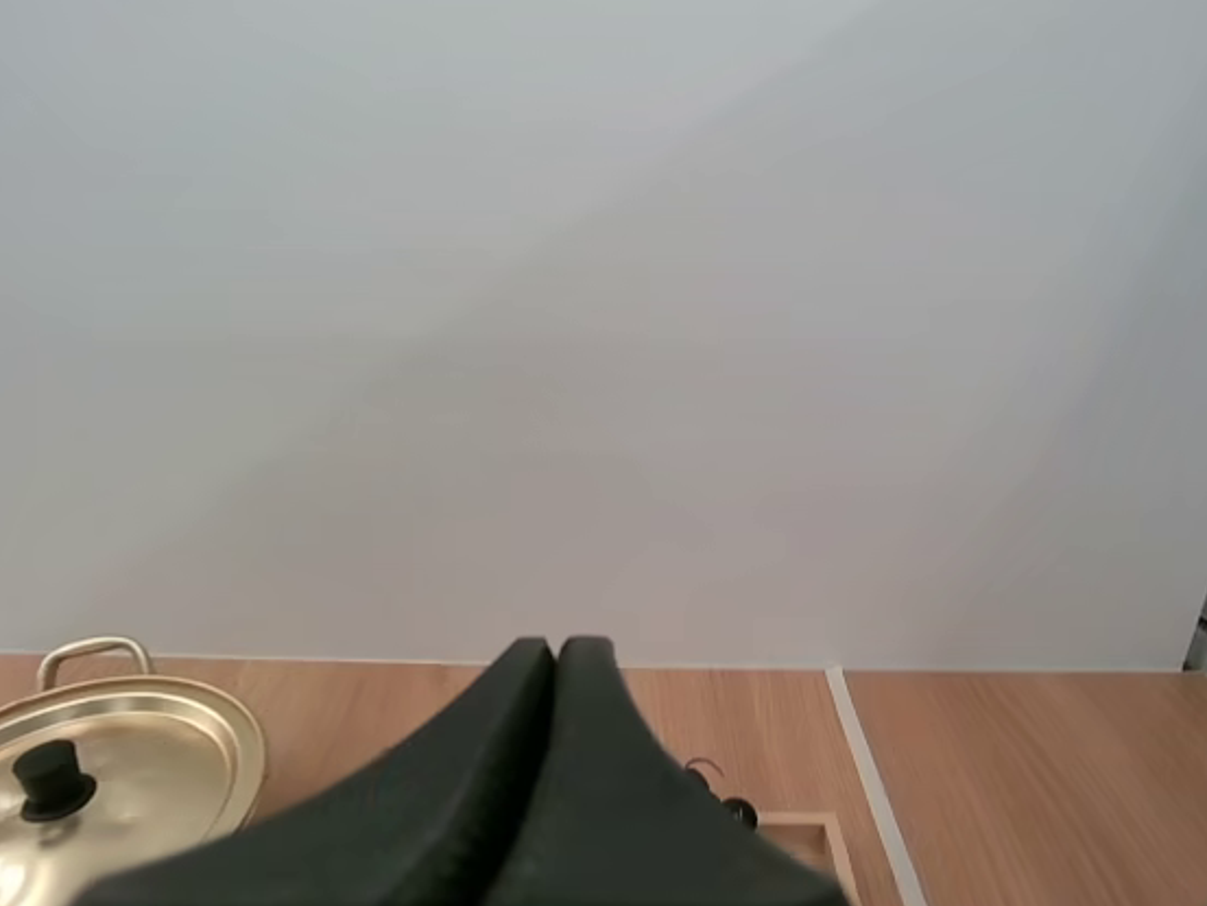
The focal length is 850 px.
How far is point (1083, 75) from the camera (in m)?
0.451
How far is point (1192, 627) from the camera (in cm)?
59.6
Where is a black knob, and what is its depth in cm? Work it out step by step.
Pixel: (55, 787)
Edges: (46, 742), (62, 816)
Size in pixels = √((62 - 46)² + (816 - 742)²) = 76 px
Physical size ≈ 3.3 cm
Depth = focal length · physical size / size in pixels = 850 · 3.3 / 76 = 36.9 cm
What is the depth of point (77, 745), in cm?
41.0
